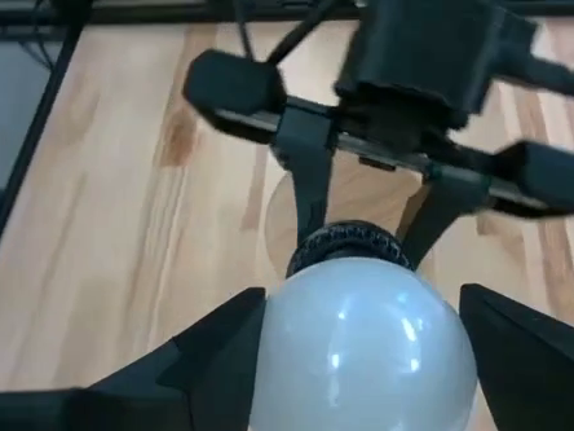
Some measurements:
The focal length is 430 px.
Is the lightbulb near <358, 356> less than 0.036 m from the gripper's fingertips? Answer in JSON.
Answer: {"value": true}
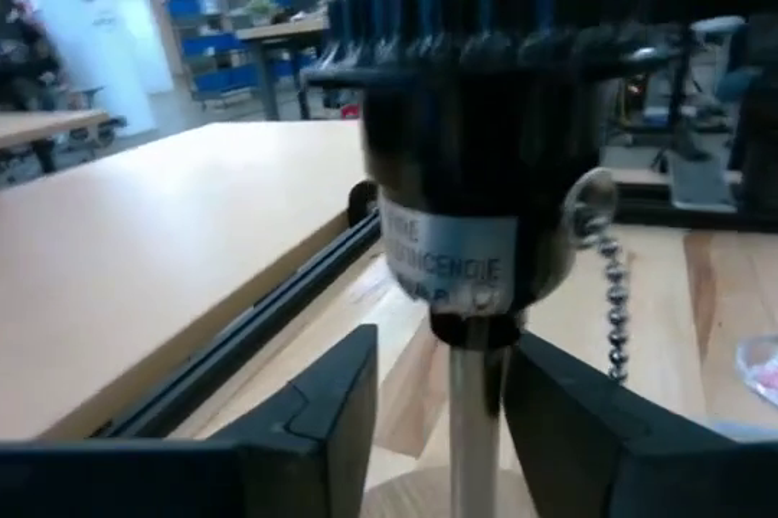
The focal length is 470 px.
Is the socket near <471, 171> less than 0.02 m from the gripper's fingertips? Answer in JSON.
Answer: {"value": false}
